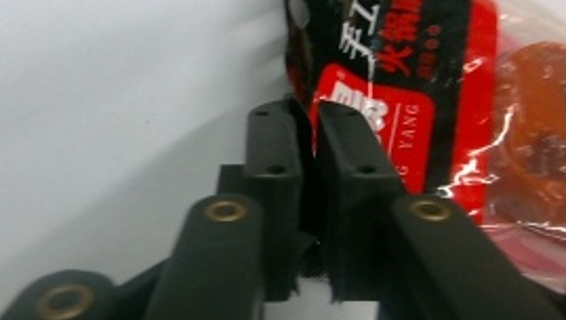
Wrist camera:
Find out if point (182, 169) is farther than 5 cm from the camera
Write 1 for yes and 0 for no.
1
depth of point (240, 144)
Answer in a sentence.
The depth is 11.4 cm.
From the camera, how far is point (394, 161)? Tell me briefly.
Somewhere near 10.7 cm.
Checking: how far is point (102, 192) from point (7, 83)? Answer in a sentence.
I get 3.3 cm.
From the camera, how far is point (83, 95)? Tell me briefly.
Depth: 10.5 cm.
I want to know how far point (7, 83) is from the camera. Tell me briefly.
Roughly 10.1 cm from the viewpoint.
Give me the direct distance from point (394, 161) to point (470, 205). Tell me briefly.
1.9 cm or so.
